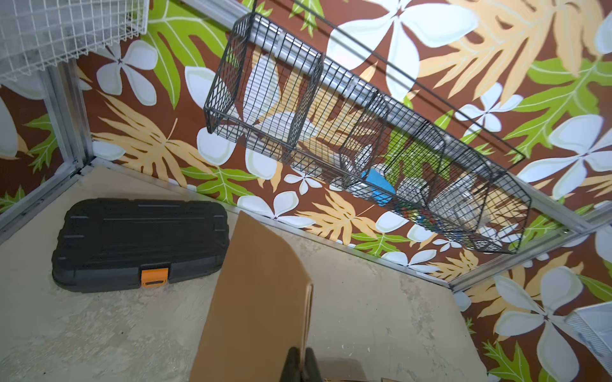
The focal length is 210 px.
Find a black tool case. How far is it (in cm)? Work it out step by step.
Position in the image: (139, 241)
Edges: (138, 199), (141, 286)
Span in pixels = sqrt((141 - 138)^2 + (286 - 199)^2) = 87 px
Real span ≈ 13.9 cm
Distance = focal length * real span / span in pixels = 210 * 13.9 / 87 = 33.6 cm
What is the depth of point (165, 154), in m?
0.503
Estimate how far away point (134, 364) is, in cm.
31.0
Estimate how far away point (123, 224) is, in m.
0.350
